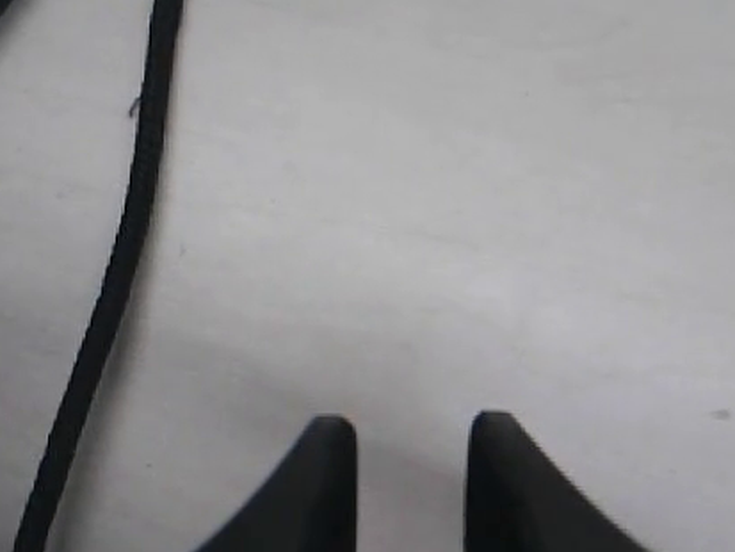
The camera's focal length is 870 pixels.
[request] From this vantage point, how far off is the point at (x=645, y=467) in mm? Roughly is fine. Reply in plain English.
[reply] Roughly 207 millimeters from the viewpoint.
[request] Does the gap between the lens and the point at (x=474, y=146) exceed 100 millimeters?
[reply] Yes.
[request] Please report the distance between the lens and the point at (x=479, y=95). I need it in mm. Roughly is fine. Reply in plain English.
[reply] That's 215 millimeters.
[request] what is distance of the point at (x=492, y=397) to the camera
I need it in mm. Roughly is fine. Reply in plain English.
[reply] 209 millimeters, roughly.
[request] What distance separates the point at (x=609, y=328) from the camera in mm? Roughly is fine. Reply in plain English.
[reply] About 210 millimeters from the camera.
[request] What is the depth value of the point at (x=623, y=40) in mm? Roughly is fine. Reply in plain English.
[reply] It's roughly 216 millimeters from the lens.
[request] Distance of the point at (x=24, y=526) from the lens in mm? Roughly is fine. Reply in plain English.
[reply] Its depth is about 206 millimeters.
